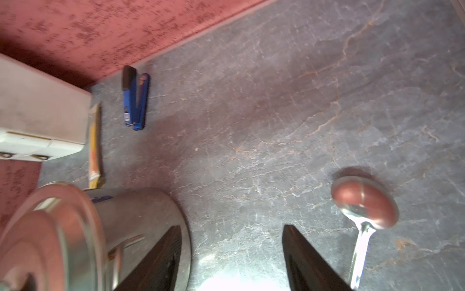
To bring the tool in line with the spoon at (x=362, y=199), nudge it right.
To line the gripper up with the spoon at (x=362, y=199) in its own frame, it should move 17 centimetres to the right and 7 centimetres down.
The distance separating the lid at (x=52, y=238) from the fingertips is 21 centimetres.
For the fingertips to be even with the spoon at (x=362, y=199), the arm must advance 9 centimetres.
